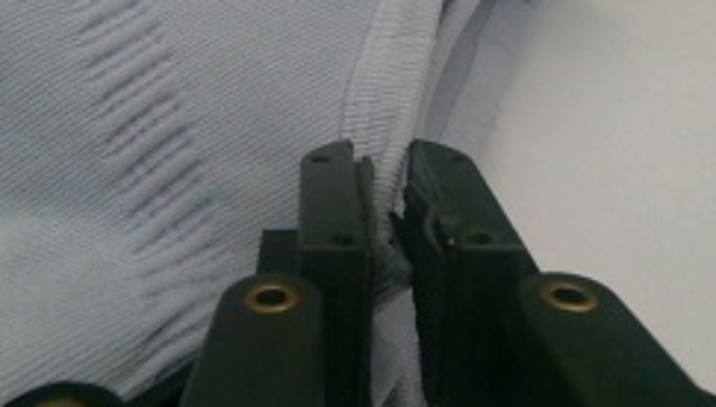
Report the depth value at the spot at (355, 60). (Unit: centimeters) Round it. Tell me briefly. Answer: Looking through the camera, the spot at (355, 60) is about 15 centimeters away.
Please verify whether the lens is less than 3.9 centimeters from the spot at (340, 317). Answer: nope
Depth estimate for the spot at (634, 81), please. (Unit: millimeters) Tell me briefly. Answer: The spot at (634, 81) is at a depth of 217 millimeters.
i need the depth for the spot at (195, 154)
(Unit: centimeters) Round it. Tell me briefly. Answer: From the viewpoint of this photo, the spot at (195, 154) is 12 centimeters away.
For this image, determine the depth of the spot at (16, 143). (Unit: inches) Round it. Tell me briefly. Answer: The distance between the lens and the spot at (16, 143) is 5 inches.
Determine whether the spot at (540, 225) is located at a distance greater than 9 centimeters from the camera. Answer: yep
